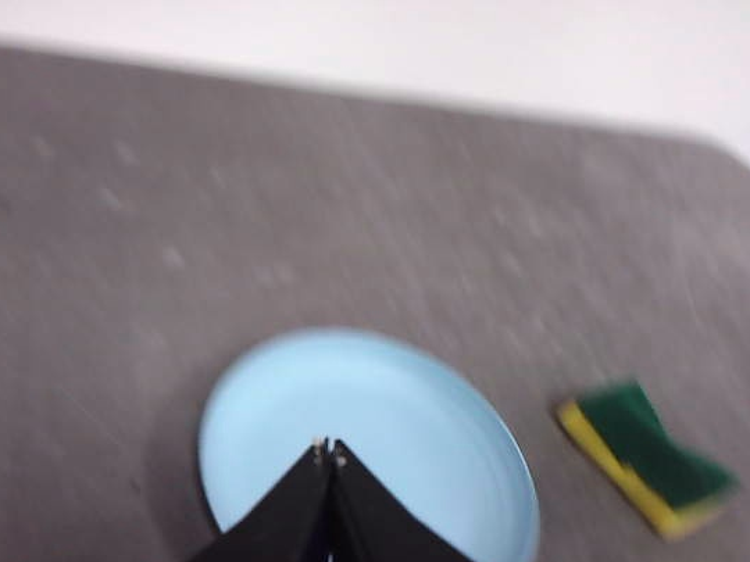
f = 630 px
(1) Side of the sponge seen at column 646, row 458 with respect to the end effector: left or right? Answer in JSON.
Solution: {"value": "right"}
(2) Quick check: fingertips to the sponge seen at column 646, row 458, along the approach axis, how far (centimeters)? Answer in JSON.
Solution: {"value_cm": 27.1}
